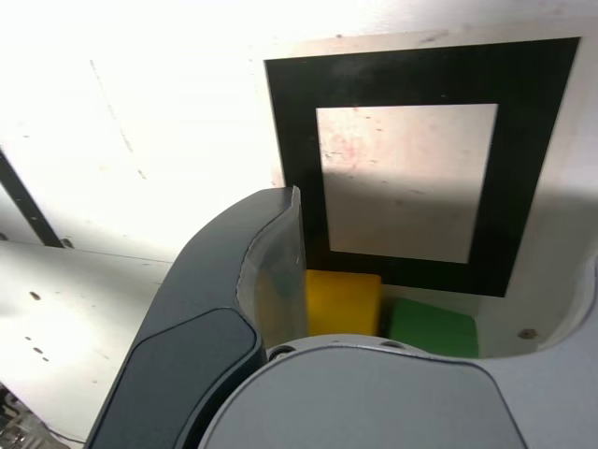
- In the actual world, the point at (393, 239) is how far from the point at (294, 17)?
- approx. 9.8 centimeters
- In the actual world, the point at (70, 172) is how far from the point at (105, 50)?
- approx. 8.1 centimeters
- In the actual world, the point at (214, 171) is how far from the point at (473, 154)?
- approx. 10.9 centimeters
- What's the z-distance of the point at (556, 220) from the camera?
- approx. 13.6 centimeters
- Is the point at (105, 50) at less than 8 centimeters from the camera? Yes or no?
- no
